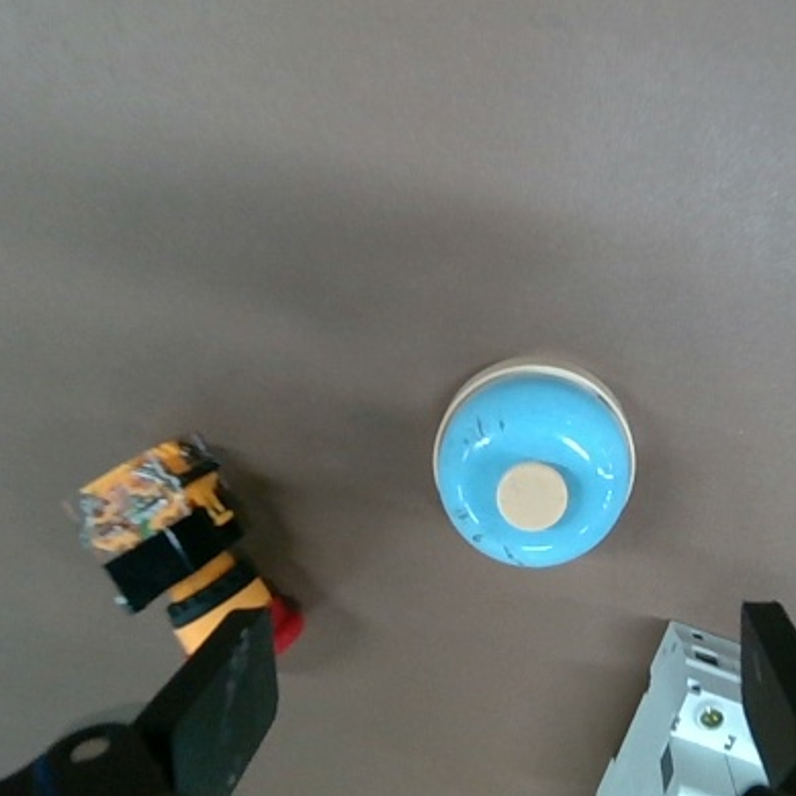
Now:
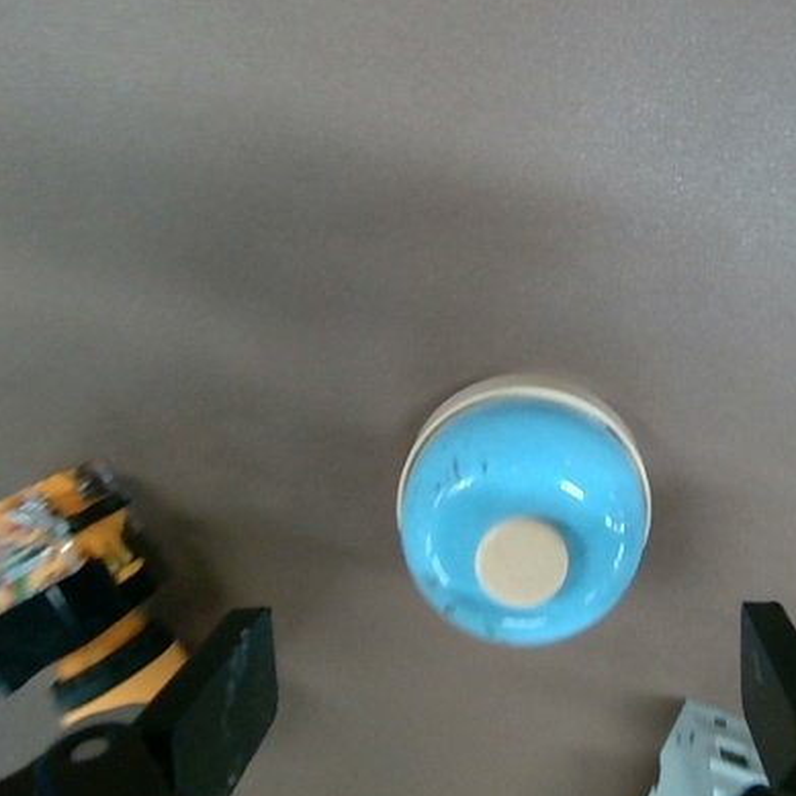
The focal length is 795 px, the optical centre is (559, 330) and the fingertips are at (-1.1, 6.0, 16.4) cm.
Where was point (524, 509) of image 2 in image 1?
[532, 457]
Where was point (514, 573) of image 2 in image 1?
[526, 507]
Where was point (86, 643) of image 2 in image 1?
[194, 573]
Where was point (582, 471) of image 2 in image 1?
[578, 429]
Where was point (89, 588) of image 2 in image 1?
[195, 530]
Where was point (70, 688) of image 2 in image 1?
[182, 608]
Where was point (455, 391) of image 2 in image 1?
[477, 371]
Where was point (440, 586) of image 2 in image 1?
[470, 518]
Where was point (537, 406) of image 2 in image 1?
[541, 379]
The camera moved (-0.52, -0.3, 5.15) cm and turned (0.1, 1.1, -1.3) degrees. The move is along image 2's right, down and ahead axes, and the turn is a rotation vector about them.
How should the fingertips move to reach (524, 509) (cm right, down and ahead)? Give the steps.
In image 1: (532, 457)
Lens distortion: small
Corrected for the turn = (532, 457) rotated by (-0.1, -1.1, 1.3) degrees = (514, 458)
Shift in y = 458 − 509 = -51 px
Pixels from centre = 458 − 330 = 128 px
Depth = (focal length × move down − pixels from centre × move ahead) ÷ shift = (795 × (-0.3) − 128 × 5.15) ÷ (-51) = (-238.5 − 659.2) ÷ (-51) = -897.7 ÷ (-51) = 17.6 cm
Right of the camera = (x − centre x) × depth ÷ focal length = (524 − 559) × 17.6 ÷ 795 = -0.8 cm
Down from the camera = (y − centre y) × depth ÷ focal length = (509 − 330) × 17.6 ÷ 795 = 4.0 cm
From the fingertips = (right, down, depth) − fingertips = (-0.8, 4.0, 17.6) − (-1.1, 6.0, 16.4) = (0.3, -2.0, 1.2) cm
Is that point where the fingertips would close? no
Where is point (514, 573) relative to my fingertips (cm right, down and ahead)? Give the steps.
In image 1: (526, 507)
Lens distortion: small
Corrected for the turn = (526, 507) rotated by (-0.1, -1.1, 1.3) degrees = (507, 508)
Shift in y = 508 − 573 = -65 px
Pixels from centre = 508 − 330 = 178 px
Depth = (focal length × move down − pixels from centre × move ahead) ÷ shift = (795 × (-0.3) − 178 × 5.15) ÷ (-65) = (-238.5 − 916.7) ÷ (-65) = -1155.2 ÷ (-65) = 17.8 cm
Right of the camera = (x − centre x) × depth ÷ focal length = (514 − 559) × 17.8 ÷ 795 = -1.0 cm
Down from the camera = (y − centre y) × depth ÷ focal length = (573 − 330) × 17.8 ÷ 795 = 5.4 cm
From the fingertips = (right, down, depth) − fingertips = (-1.0, 5.4, 17.8) − (-1.1, 6.0, 16.4) = (0.1, -0.6, 1.4) cm
Is that point where the fingertips would close? maybe
